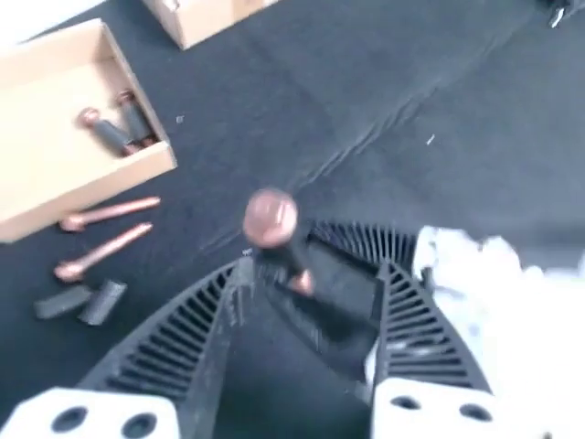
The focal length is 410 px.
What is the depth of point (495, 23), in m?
0.451
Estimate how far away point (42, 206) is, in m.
0.330
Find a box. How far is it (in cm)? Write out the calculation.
Location: (55, 174)
Endpoints: (18, 45), (91, 205)
Apparent size = √((91 − 18)² + (205 − 45)²) = 176 px
Real size ≈ 16.4 cm
Distance = focal length × real size / apparent size = 410 × 16.4 / 176 = 38.2 cm
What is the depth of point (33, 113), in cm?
39.2
